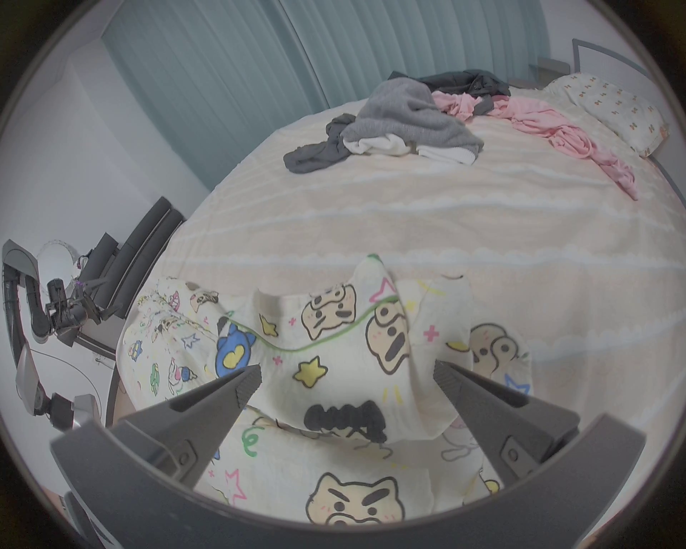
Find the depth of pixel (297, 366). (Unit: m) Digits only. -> 0.122
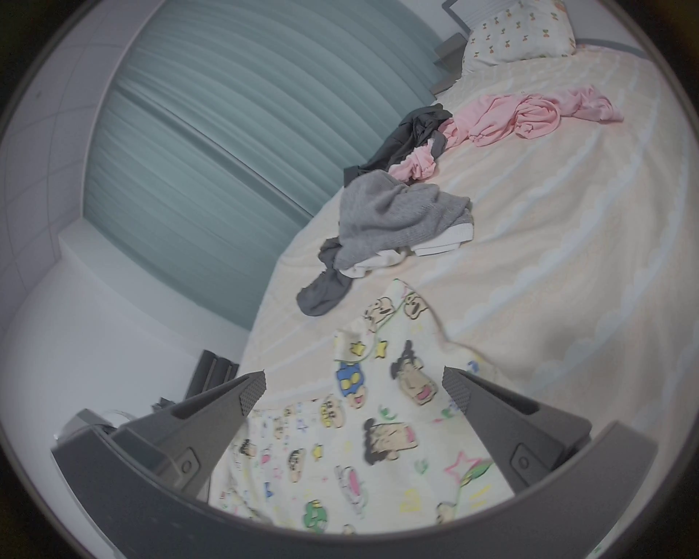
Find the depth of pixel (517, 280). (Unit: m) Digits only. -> 0.135
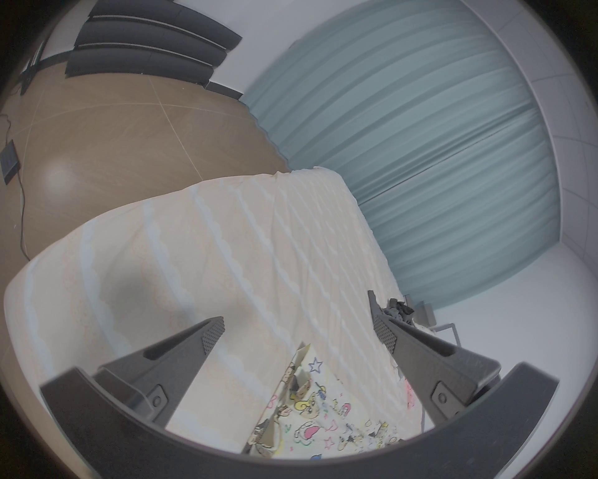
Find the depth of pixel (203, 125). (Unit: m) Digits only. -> 0.836
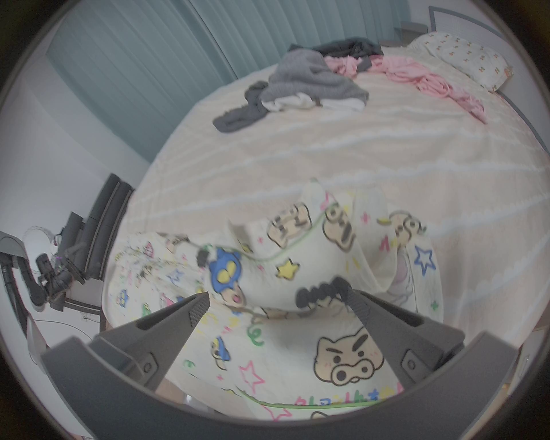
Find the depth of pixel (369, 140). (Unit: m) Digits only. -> 0.178
